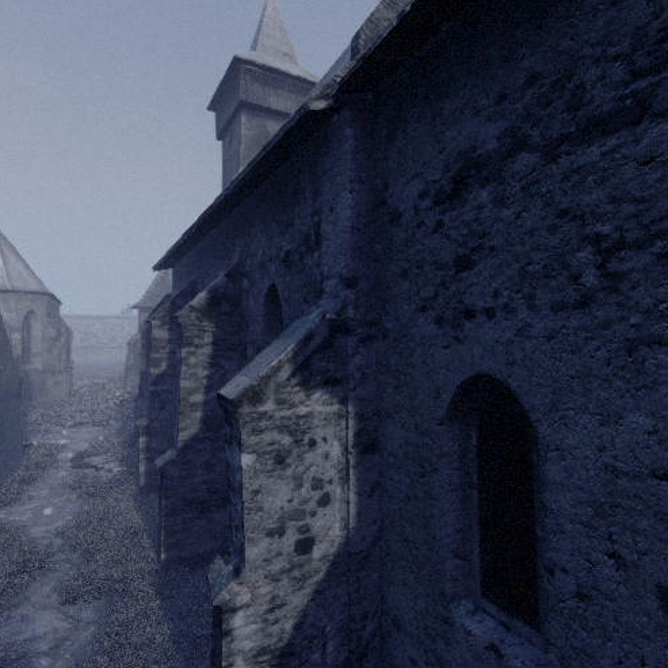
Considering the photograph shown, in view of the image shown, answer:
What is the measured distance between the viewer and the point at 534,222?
3.12m

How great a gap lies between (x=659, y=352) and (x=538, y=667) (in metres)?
2.47

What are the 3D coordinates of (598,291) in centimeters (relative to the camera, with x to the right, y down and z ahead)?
(166, -27, 273)

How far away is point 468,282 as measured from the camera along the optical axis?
369 centimetres

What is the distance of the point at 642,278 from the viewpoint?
8.22 feet

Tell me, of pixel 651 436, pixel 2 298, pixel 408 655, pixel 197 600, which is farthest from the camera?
pixel 2 298

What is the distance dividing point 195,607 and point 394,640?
3.32 m

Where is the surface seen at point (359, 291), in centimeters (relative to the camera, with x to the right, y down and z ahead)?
(29, -48, 486)

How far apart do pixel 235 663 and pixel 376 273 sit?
416 centimetres

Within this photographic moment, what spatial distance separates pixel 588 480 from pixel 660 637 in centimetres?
85

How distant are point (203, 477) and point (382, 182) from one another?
6.38 metres

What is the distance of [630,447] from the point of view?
2593mm

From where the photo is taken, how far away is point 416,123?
4248 mm

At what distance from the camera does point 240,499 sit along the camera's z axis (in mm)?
4372

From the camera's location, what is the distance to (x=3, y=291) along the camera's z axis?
87.4 feet

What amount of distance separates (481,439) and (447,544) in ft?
3.37

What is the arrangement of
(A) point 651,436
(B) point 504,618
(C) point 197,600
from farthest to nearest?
1. (C) point 197,600
2. (B) point 504,618
3. (A) point 651,436

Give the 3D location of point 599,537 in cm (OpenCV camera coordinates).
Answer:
(167, 127, 277)

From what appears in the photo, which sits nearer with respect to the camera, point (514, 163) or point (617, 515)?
point (617, 515)

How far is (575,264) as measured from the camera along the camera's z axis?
9.38 feet

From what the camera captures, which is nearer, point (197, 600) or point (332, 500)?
point (332, 500)

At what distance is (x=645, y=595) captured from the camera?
255cm

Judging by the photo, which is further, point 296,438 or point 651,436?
point 296,438
